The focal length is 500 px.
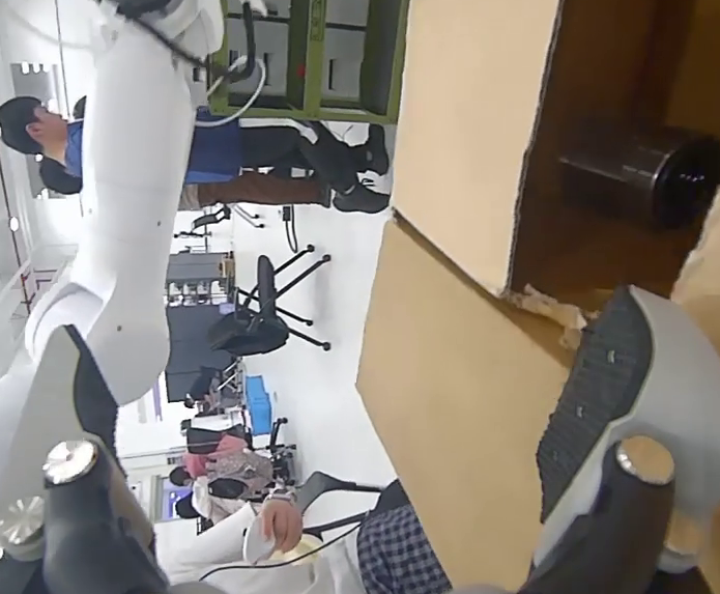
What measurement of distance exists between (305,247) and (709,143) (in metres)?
3.18

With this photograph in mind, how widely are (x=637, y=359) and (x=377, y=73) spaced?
163.9 cm

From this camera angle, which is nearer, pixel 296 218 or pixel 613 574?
pixel 613 574

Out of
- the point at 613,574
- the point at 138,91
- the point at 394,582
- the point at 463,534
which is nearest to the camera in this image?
the point at 613,574

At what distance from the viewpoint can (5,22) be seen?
16.640 feet

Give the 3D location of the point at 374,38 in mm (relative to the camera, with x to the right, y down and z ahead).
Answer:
(33, -802, 1505)

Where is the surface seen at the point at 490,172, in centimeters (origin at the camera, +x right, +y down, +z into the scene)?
(4.8, -4.8, 18.8)

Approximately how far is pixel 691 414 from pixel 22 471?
115 mm

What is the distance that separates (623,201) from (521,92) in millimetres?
125

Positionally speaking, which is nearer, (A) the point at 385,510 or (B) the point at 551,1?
(B) the point at 551,1

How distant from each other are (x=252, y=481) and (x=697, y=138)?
4.04 m

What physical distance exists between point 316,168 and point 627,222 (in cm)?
164.4

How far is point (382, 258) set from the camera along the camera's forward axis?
288 mm

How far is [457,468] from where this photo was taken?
0.718ft

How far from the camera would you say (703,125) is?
0.25m

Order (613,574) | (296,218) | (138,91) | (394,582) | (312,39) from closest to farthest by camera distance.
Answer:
(613,574) → (138,91) → (394,582) → (312,39) → (296,218)

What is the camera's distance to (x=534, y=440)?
17.3 cm

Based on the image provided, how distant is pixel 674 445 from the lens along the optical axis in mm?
77

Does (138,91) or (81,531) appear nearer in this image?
(81,531)

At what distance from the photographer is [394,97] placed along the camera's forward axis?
1552 mm

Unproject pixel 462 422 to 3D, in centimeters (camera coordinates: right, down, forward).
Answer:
(4.3, 5.4, 21.5)

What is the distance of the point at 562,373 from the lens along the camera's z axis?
161 mm

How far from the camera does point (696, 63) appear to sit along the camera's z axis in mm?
251
